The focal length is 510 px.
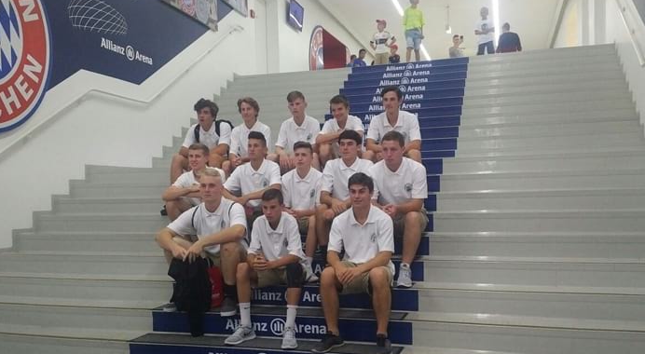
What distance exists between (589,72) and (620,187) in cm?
252

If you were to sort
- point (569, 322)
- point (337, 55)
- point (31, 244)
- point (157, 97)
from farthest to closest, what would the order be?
point (337, 55) > point (157, 97) > point (31, 244) > point (569, 322)

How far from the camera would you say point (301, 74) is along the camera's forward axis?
7101 mm

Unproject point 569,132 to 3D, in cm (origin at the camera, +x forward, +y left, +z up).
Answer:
(448, -218, 39)

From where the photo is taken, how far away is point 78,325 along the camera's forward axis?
3340mm

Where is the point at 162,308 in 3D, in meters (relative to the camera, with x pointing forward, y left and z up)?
(3.21, 1.01, -0.83)

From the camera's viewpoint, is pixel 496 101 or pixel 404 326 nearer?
pixel 404 326

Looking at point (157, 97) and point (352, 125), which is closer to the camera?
point (352, 125)

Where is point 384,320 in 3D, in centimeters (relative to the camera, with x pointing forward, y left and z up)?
(268, -33, -76)

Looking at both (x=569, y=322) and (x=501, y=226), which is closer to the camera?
(x=569, y=322)

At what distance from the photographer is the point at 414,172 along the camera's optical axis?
10.8 feet

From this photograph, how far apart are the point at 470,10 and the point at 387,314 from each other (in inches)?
450

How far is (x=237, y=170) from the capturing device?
3.76 meters

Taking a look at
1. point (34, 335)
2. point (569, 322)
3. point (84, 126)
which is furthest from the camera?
point (84, 126)

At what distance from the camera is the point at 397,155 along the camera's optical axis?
10.7 ft

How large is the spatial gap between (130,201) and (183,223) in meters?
1.29

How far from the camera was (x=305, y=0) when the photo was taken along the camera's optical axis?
10965 millimetres

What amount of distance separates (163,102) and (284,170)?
254 cm

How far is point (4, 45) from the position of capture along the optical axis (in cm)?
397

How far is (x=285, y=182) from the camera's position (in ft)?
11.9

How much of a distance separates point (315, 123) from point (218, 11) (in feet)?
11.9

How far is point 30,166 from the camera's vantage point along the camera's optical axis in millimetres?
4214

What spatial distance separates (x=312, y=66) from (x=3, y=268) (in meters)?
8.33
